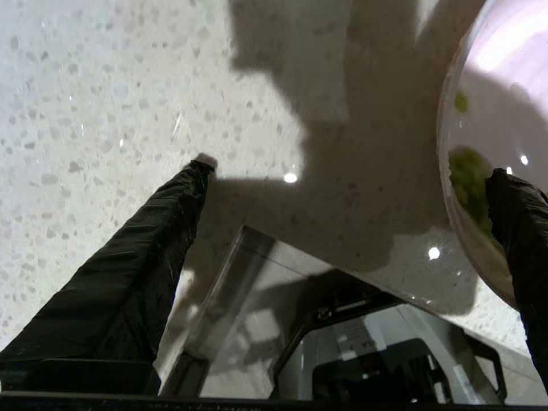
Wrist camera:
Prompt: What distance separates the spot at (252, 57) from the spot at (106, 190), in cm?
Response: 8.4 centimeters or so.

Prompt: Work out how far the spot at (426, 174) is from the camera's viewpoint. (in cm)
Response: 15.5 centimeters.

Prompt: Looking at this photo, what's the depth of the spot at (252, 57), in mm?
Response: Around 151 millimeters.

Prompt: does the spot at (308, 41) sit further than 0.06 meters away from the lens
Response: Yes.

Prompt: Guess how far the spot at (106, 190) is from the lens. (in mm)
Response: It's about 166 millimeters away.

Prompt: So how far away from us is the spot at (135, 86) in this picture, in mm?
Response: It's 157 millimeters away.

